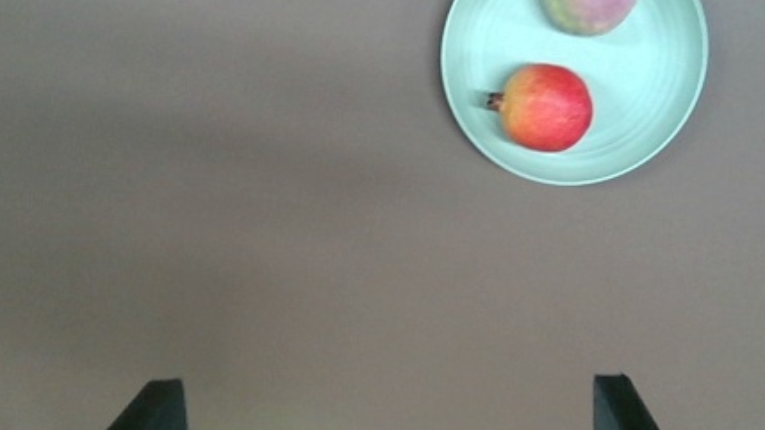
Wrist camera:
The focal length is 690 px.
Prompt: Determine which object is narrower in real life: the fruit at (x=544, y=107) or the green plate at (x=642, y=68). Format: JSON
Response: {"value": "fruit"}

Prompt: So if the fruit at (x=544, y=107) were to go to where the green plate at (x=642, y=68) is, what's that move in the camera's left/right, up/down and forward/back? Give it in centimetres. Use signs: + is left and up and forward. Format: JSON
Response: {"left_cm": -9.5, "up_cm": 3.7, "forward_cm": 5.1}

